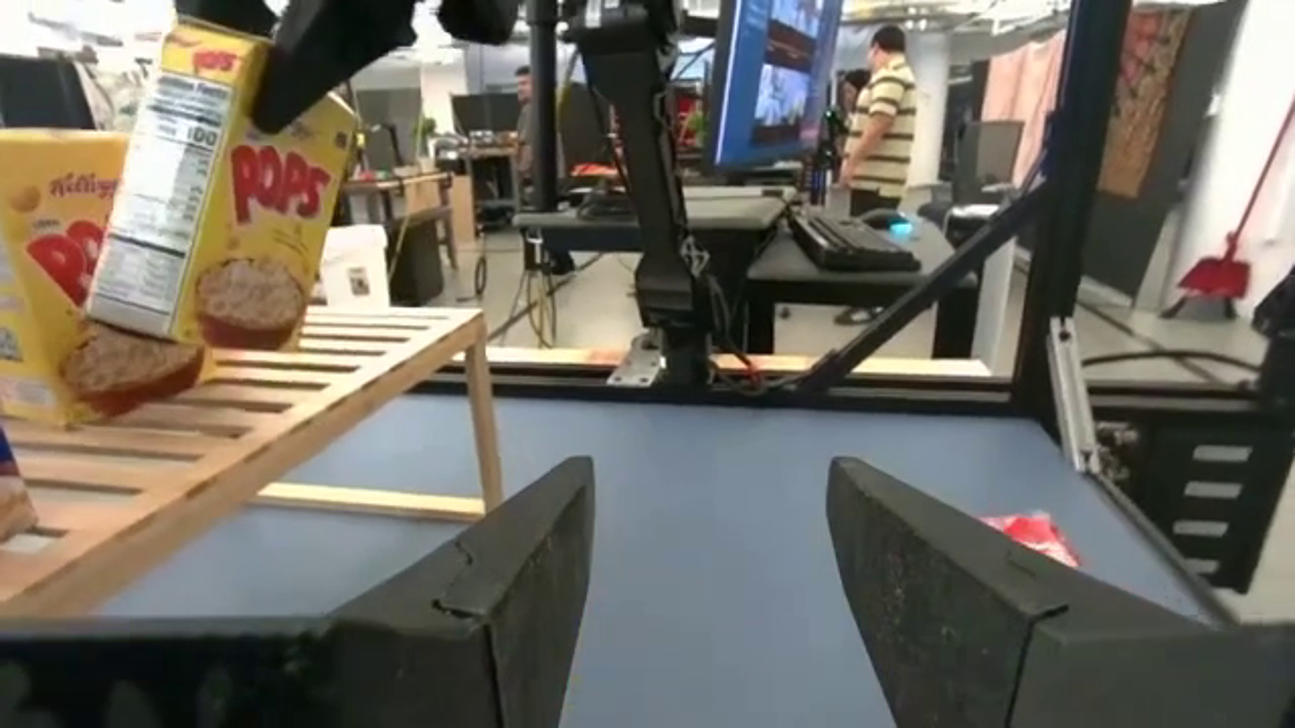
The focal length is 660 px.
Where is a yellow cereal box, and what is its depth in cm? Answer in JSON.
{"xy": [227, 195], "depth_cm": 26.3}
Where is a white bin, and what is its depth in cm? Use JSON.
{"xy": [353, 265], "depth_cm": 395.4}
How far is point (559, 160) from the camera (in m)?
1.229
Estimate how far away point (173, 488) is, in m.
0.235
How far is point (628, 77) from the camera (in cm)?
54.1
